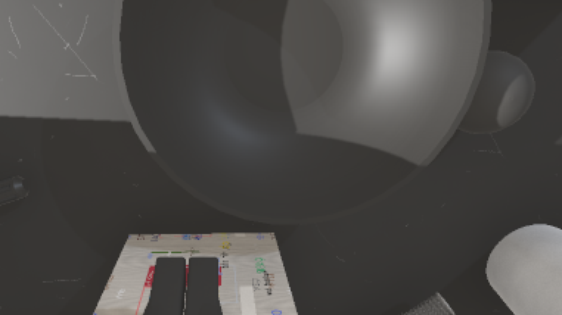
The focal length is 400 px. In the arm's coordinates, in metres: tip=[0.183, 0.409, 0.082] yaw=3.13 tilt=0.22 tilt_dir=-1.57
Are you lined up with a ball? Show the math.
Ball: at (499, 94)
Where the gripper would land: (200, 171)
Gap right in the image: about 0.134 m
Gap up in the image: about 0.048 m
Image right, in the arm's axes = (cos(yaw), sin(yaw)) = (cos(3.13), sin(3.13)) = (-1.000, 0.012)
Image up, in the arm's axes = (-sin(yaw), cos(yaw)) = (-0.012, -1.000)
Move = gap right * image right + gap up * image up = 0.134 * (-1.000, 0.012) + 0.048 * (-0.012, -1.000) = (-0.135, -0.046) m
Goal = tip + move = (0.183, 0.409) + (-0.135, -0.046) = (0.048, 0.363) m
Distance to move = sqrt((-0.135)^2 + (-0.046)^2) = 0.143 m
Lined up (within 0.02 m)? 0.143 >= 0.02, so no
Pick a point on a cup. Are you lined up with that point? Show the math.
Cup: at (556, 299)
Where the gripper would land: (200, 171)
Gap right in the image: about 0.174 m
Gap up in the image: about -0.049 m
Image right, in the arm's axes = (cos(yaw), sin(yaw)) = (cos(3.13), sin(3.13)) = (-1.000, 0.012)
Image up, in the arm's axes = (-sin(yaw), cos(yaw)) = (-0.012, -1.000)
Move = gap right * image right + gap up * image up = 0.174 * (-1.000, 0.012) + (-0.049) * (-0.012, -1.000) = (-0.173, 0.051) m
Goal = tip + move = (0.183, 0.409) + (-0.173, 0.051) = (0.010, 0.460) m
Distance to move = sqrt((-0.173)^2 + 0.051^2) = 0.180 m
Lined up (within 0.02 m)? 0.180 >= 0.02, so no
